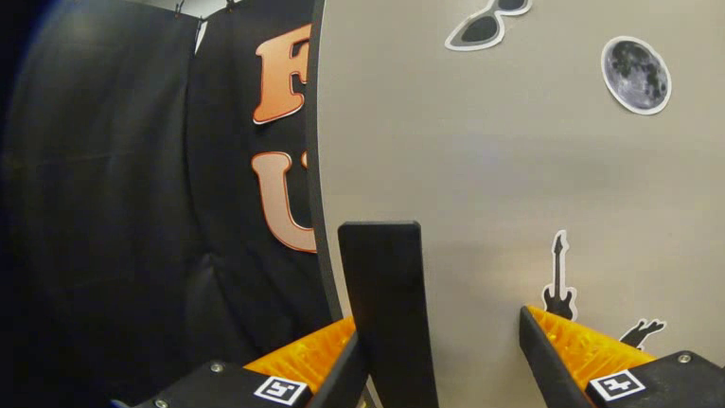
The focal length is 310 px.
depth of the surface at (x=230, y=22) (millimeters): 836
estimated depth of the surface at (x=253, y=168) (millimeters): 836
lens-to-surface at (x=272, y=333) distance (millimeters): 924
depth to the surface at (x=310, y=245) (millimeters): 797
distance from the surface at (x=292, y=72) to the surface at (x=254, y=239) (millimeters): 535
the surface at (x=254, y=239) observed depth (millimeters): 873
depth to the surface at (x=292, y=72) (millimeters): 748
